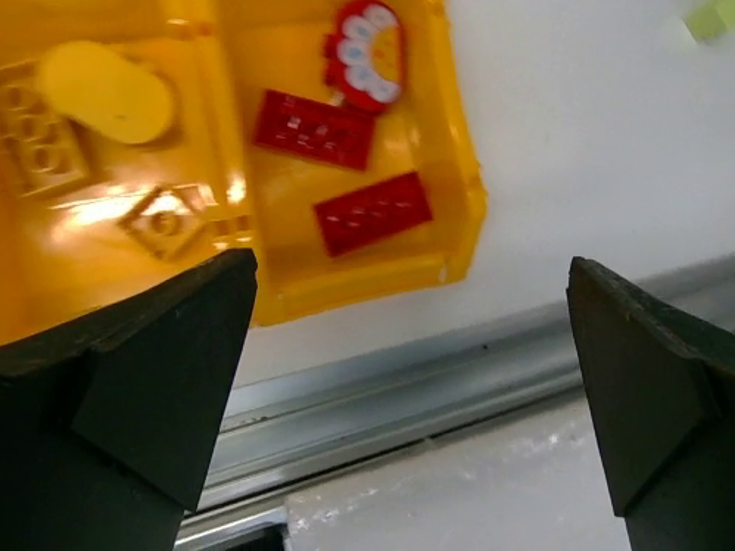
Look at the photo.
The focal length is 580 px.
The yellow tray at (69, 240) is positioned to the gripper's left.
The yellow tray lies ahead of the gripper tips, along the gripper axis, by nine centimetres.
